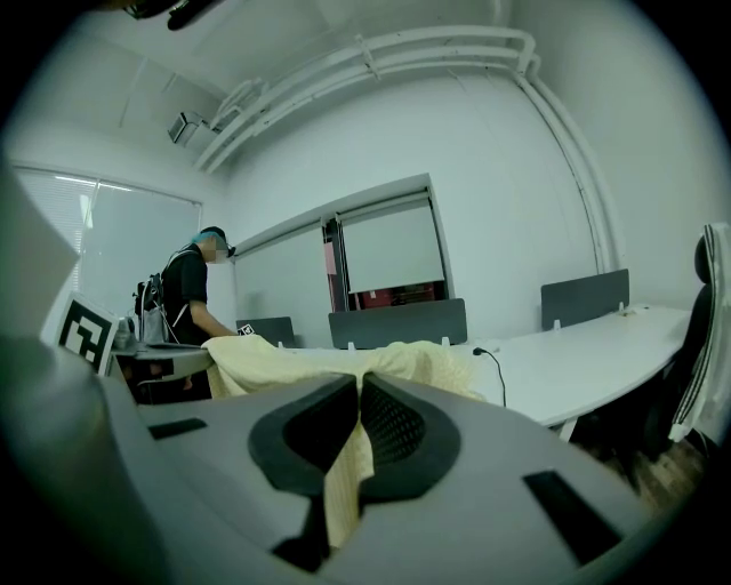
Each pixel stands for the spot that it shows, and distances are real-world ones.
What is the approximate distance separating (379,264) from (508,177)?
1.019m

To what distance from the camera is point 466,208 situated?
851mm

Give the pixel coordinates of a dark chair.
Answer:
(708, 333)

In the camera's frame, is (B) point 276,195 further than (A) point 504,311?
Yes

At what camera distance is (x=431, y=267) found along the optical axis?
1116mm

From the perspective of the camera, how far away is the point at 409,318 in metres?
0.911

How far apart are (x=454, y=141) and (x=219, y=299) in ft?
8.154

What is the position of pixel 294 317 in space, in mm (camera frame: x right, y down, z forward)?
(-612, 251, 1423)

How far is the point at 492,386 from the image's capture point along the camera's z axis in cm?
42.1

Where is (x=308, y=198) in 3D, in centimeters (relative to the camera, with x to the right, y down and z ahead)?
(-42.5, -68.2, 119.8)

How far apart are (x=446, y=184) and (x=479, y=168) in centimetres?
24.7

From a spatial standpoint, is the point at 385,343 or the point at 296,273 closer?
the point at 385,343

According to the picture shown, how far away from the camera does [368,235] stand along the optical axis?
124.8cm

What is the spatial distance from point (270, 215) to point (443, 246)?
4.614 ft

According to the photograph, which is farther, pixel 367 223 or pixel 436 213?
pixel 367 223

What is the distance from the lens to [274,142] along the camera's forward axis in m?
1.361

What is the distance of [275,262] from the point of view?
4.870 ft

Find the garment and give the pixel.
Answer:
[298, 360]

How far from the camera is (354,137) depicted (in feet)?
3.507
